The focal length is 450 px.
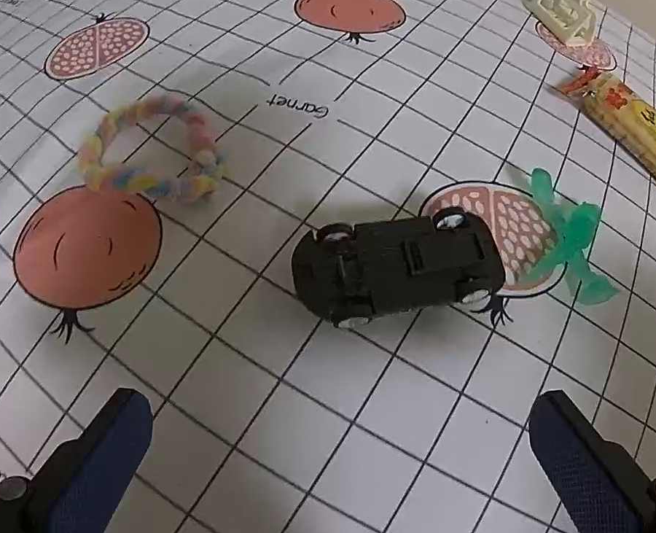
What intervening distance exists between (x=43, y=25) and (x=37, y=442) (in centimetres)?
28.5

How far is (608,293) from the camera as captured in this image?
16.3 centimetres

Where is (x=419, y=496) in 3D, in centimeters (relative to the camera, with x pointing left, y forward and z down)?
(-3.1, 13.9, 8.0)

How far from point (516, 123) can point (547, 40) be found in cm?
11.6

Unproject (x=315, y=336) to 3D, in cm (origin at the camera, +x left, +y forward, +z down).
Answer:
(0.4, 16.3, 2.6)

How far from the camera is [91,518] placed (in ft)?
0.227

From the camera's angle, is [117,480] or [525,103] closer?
[117,480]

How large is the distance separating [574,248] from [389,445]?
11.9 cm

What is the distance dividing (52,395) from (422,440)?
139 mm

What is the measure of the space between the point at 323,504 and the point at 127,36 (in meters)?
0.278

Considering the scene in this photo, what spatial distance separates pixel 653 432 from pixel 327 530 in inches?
5.80

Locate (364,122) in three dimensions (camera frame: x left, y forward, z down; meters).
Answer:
(-0.018, 0.213, -0.071)

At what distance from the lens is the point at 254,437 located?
145 mm

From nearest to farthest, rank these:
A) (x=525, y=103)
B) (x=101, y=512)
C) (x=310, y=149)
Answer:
1. (x=101, y=512)
2. (x=310, y=149)
3. (x=525, y=103)

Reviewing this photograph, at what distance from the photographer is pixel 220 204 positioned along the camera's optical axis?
0.607ft

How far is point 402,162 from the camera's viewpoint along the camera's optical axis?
0.667ft

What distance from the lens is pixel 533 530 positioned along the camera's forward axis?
0.438ft

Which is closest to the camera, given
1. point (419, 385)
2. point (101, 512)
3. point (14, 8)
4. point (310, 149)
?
point (101, 512)

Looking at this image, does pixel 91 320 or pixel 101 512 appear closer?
pixel 101 512

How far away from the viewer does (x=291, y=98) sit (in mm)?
216

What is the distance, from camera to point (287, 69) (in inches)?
8.93

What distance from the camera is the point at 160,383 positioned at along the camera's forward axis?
15.0cm

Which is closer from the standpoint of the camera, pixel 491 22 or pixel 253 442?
pixel 253 442
